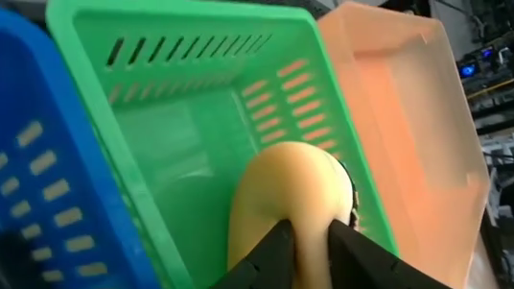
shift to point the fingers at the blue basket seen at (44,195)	7.0 centimetres left / 2.4 centimetres up
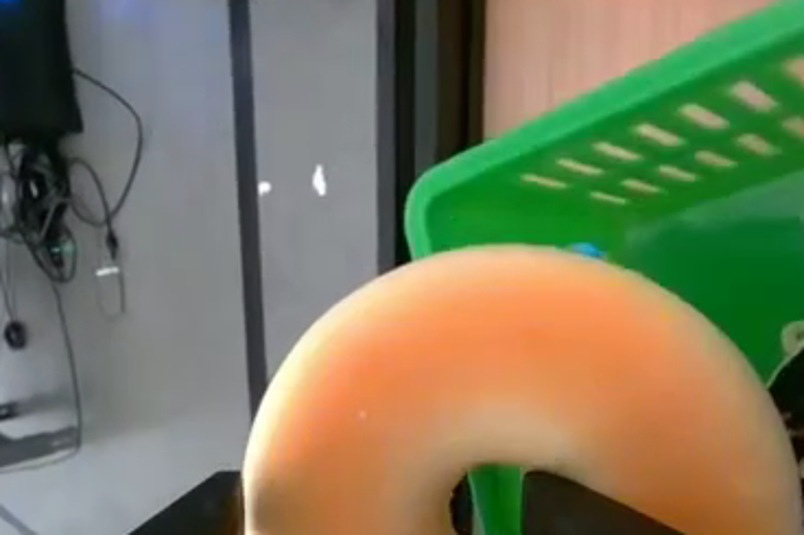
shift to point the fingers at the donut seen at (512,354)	1.8 centimetres right / 2.3 centimetres up
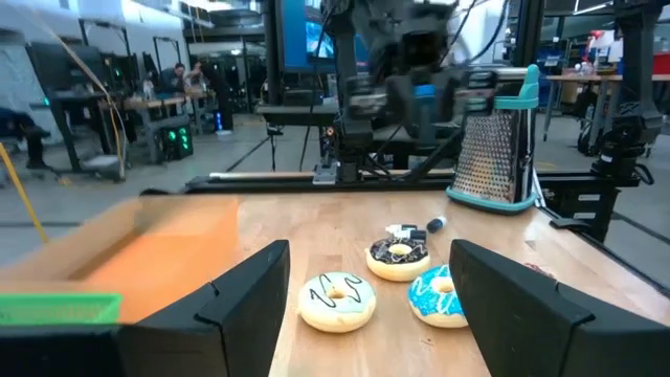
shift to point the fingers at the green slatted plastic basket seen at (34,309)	30.2 centimetres left / 16.0 centimetres down
